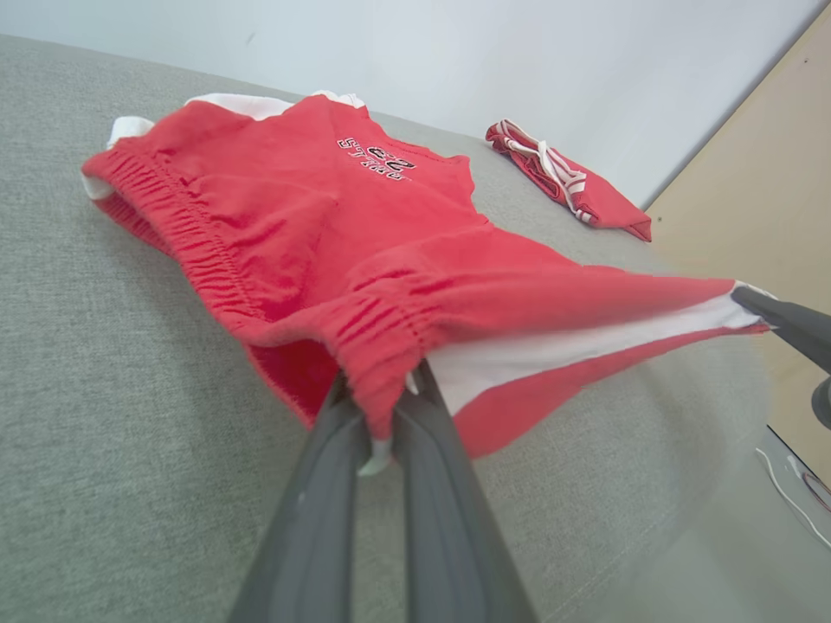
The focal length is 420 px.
The object referred to as the garment seen at <577, 189> is roughly 9.8 in long.
From where the picture was taken, the garment seen at <577, 189> is about 18.3 in away.
To fit around the garment seen at <577, 189>, the fingers should spread 1.8 in.
